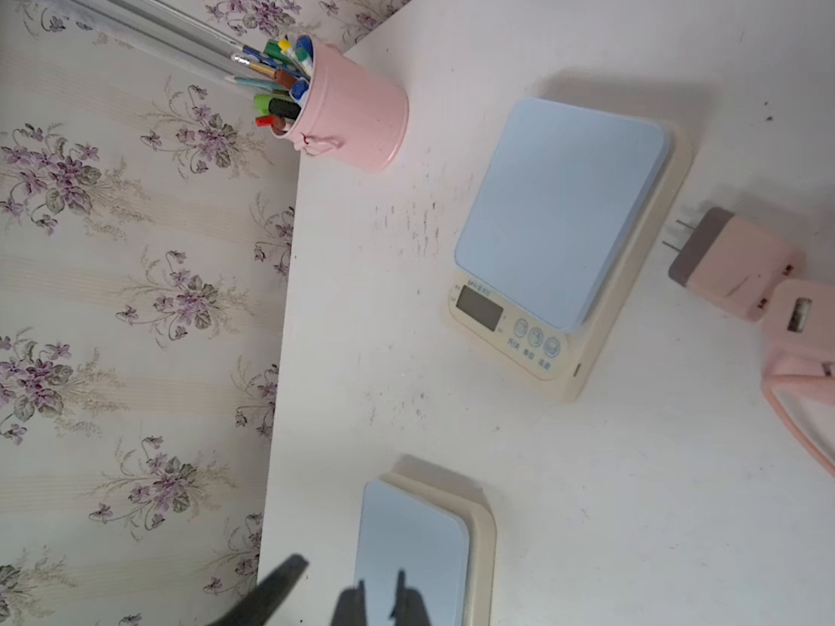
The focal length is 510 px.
width across the blue-topped cream scale ... 12.6 cm
distance from camera to the pen cup ... 49.9 cm
